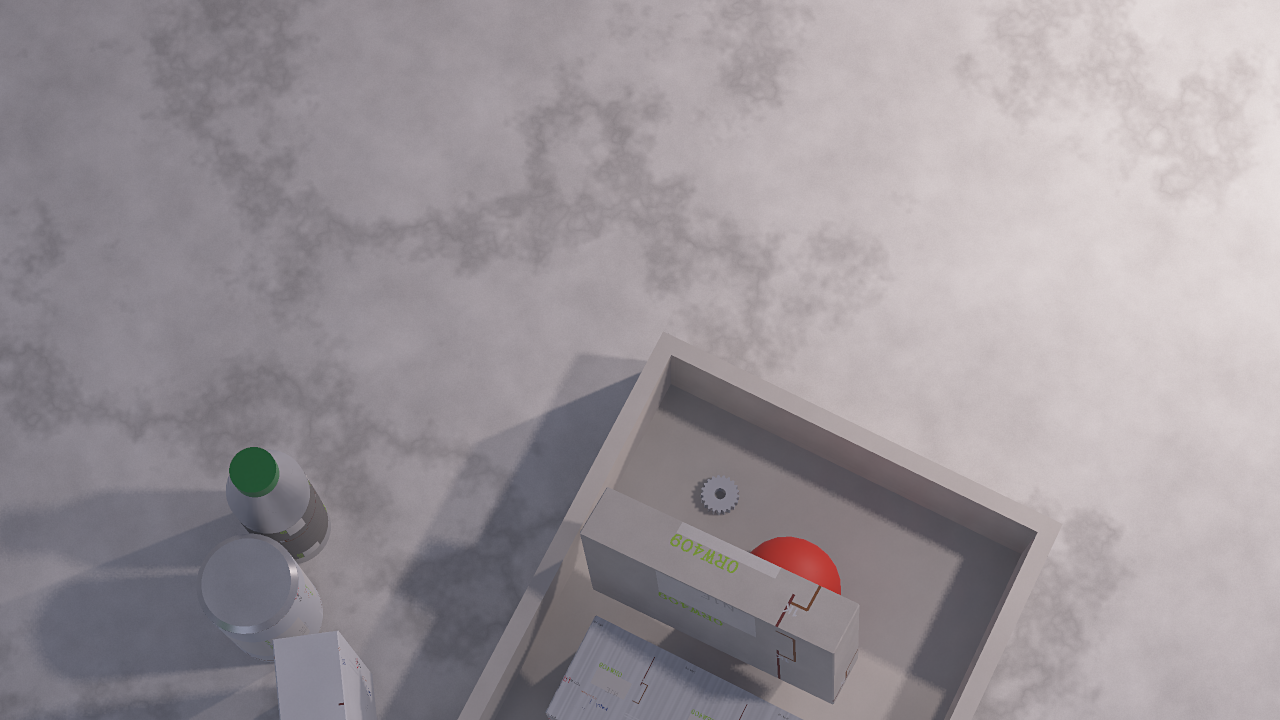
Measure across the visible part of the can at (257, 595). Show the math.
Real size ~ 6.4 cm
Edge pixels: (218, 626), (298, 565)
Apparent size = sqrt((298 - 218)**2 + (626 - 565)**2) = 101 px
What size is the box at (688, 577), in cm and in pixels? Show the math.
Real size ~ 19.4 cm
Edge pixels: (583, 527), (856, 659)
Apparent size = sqrt((856 - 583)**2 + (659 - 527)**2) = 303 px
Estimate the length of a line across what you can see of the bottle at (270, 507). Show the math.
Real size ~ 5.1 cm
Edge pixels: (245, 527), (308, 480)
Apparent size = sqrt((308 - 245)**2 + (527 - 480)**2) = 79 px
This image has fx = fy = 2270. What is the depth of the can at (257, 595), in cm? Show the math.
Distance = focal length * real size / apparent size = 2270 * 6.4 / 101 = 143.8 cm
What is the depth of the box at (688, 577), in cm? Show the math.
Distance = focal length * real size / apparent size = 2270 * 19.4 / 303 = 145.3 cm
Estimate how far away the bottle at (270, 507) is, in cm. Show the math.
Distance = focal length * real size / apparent size = 2270 * 5.1 / 79 = 146.5 cm
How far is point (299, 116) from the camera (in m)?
1.693
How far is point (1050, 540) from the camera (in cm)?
152.0
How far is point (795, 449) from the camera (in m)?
1.614
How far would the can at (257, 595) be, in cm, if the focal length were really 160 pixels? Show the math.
Distance = focal length * real size / apparent size = 160 * 6.4 / 101 = 10.1 cm
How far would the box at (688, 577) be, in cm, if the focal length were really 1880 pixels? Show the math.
Distance = focal length * real size / apparent size = 1880 * 19.4 / 303 = 120.4 cm
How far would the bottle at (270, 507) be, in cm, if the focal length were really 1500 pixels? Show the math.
Distance = focal length * real size / apparent size = 1500 * 5.1 / 79 = 96.8 cm
